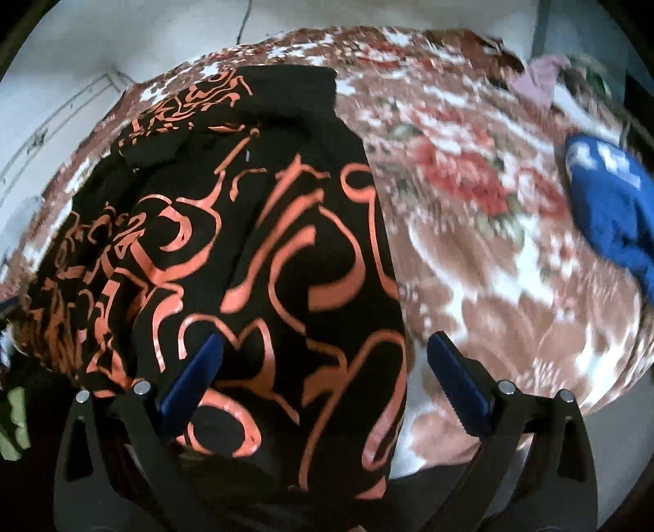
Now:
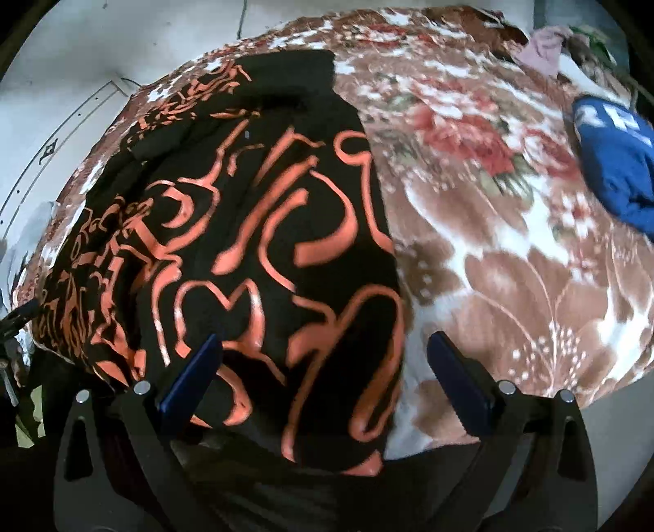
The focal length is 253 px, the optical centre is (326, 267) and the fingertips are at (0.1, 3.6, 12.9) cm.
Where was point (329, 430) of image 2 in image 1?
[342, 463]
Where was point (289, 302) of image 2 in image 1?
[301, 345]
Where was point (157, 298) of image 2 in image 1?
[157, 329]
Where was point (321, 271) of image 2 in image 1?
[332, 316]
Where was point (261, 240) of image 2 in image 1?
[269, 278]
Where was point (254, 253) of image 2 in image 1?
[263, 292]
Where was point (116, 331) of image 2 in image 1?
[113, 359]
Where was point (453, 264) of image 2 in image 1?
[452, 308]
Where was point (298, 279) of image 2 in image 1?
[309, 322]
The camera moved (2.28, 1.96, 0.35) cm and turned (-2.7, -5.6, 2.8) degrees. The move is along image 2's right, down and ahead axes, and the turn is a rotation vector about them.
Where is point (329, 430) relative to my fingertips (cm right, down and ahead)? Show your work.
In image 1: (342, 463)
Lens distortion: too large to triangulate
Depth by eye ≈ 10.8 cm
Right of the camera ≈ 0.1 cm
Down from the camera ≈ 8.2 cm
From the fingertips = (right, down, depth) − fingertips = (0.1, 8.2, 10.8) − (0.1, 3.6, 12.9) = (0.0, 4.6, -2.1) cm
Would closing now pinch that exact spot? no
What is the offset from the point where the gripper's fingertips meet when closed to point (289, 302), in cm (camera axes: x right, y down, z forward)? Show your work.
In image 1: (301, 345)
Lens distortion: small
With the camera's turn undone = (301, 345) rotated by (2.7, 5.6, -2.8) degrees = (329, 332)
Disparity in x = 329 − 289 = 40 px
Pixels from centre = 329 − 326 = 3 px
Depth = (focal length × move right − pixels from centre × move ahead) / disparity = (253 × 2.28 − 3 × 0.35) / 40 = (576.84 − 1.05) / 40 = 575.79 / 40 = 14.4 cm
Right of the camera = (x − centre x) × depth / focal length = (289 − 326) × 14.4 / 253 = -2.1 cm
Down from the camera = (y − centre y) × depth / focal length = (302 − 267) × 14.4 / 253 = 2.0 cm
From the fingertips = (right, down, depth) − fingertips = (-2.1, 2.0, 14.4) − (0.1, 3.6, 12.9) = (-2.2, -1.6, 1.5) cm
Would closing now pinch that exact spot? no
